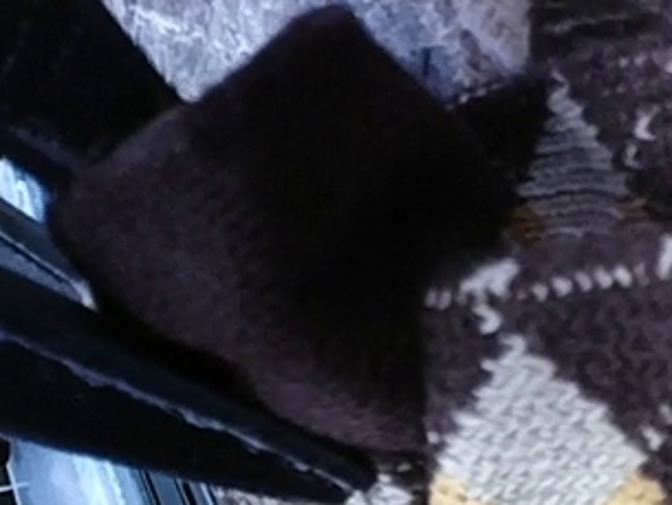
Of pixel (148,7) and pixel (14,459), the camera is farther from pixel (14,459).
The segment joining pixel (148,7) and pixel (58,457) has a length of 0.246 m.
In camera coordinates, pixel (582,426) has a depth of 0.047 m.
